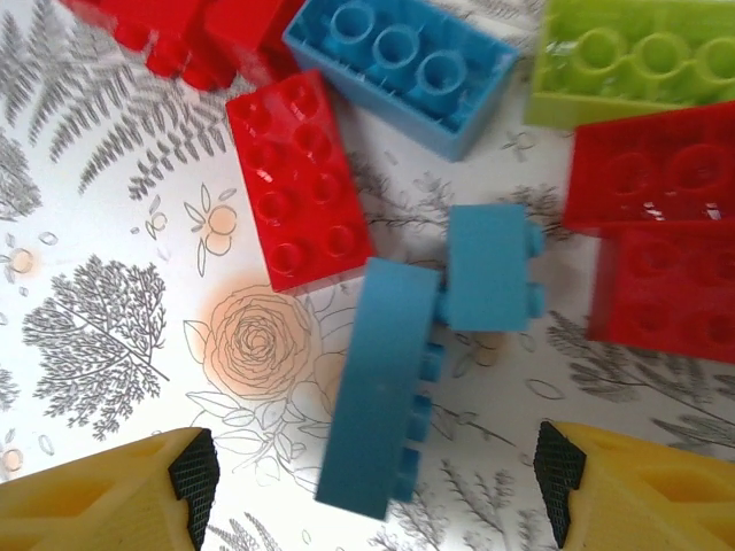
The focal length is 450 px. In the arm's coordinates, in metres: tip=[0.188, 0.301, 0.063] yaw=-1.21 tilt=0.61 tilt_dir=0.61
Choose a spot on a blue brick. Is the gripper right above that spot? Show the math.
Blue brick: pixel (378, 390)
Going straight down, the gripper lands at: (388, 429)
Error right in the image ≈ -0.003 m
Error up in the image ≈ 0.010 m
Image right, in the arm's axes = (cos(yaw), sin(yaw)) = (cos(-1.21), sin(-1.21)) = (0.353, -0.936)
Image up, in the arm's axes = (-sin(yaw), cos(yaw)) = (0.936, 0.353)
Move = error right × image right + error up × image up = -0.003 × (0.353, -0.936) + 0.010 × (0.936, 0.353) = (0.008, 0.006) m
Goal = tip + move = (0.188, 0.301) + (0.008, 0.006) = (0.196, 0.307) m
Length of the move = √(0.008² + 0.006²) = 0.010 m
Lined up (within 0.02 m)? 0.010 < 0.02, so yes
